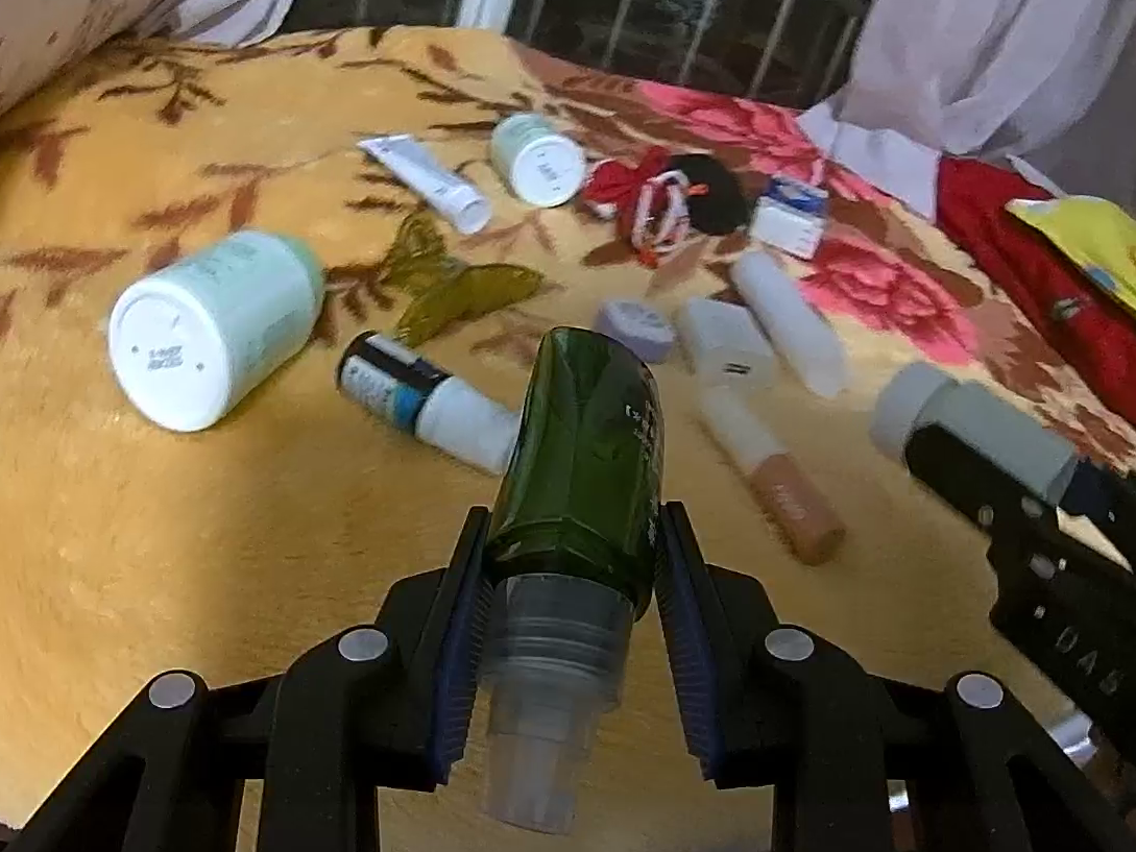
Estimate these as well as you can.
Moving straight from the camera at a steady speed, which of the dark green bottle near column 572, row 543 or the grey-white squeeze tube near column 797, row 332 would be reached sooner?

the dark green bottle

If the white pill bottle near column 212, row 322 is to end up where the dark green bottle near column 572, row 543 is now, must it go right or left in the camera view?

right

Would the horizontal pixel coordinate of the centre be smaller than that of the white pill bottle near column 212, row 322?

no

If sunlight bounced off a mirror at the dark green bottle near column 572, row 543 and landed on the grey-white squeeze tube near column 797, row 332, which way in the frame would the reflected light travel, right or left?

right

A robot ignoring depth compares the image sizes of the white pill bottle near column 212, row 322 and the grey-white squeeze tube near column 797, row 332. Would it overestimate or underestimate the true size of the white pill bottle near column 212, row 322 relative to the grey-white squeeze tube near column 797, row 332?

overestimate

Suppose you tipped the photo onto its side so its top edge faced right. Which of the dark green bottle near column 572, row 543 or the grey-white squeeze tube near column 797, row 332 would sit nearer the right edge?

the grey-white squeeze tube

